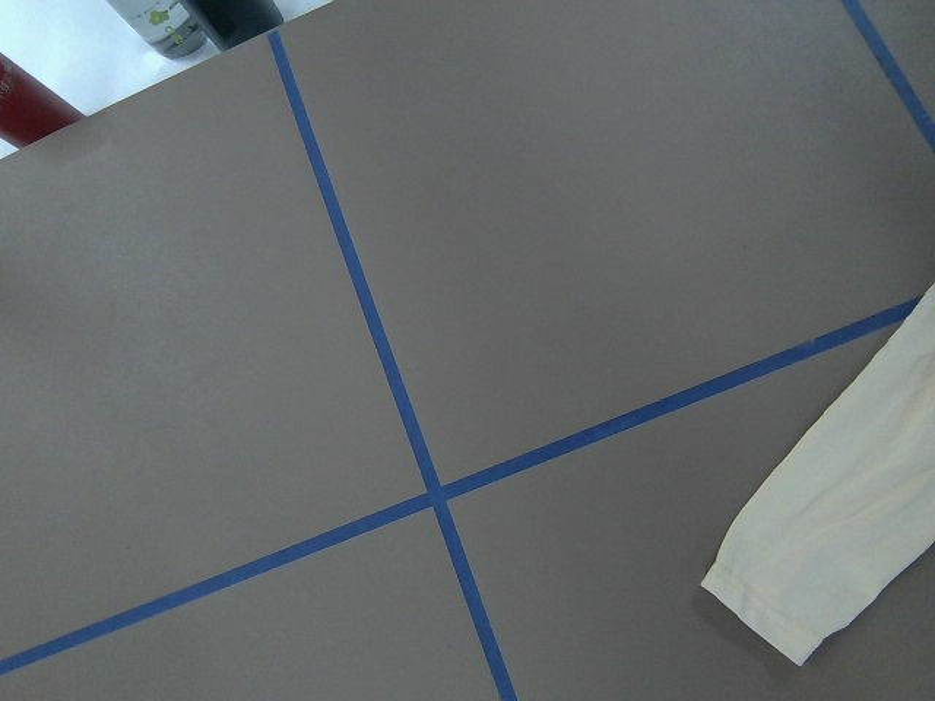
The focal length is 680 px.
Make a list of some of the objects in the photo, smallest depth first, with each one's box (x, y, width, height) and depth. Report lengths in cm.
white cloth: [701, 288, 234, 376]; 41.4 cm
red can: [0, 54, 83, 94]; 59.8 cm

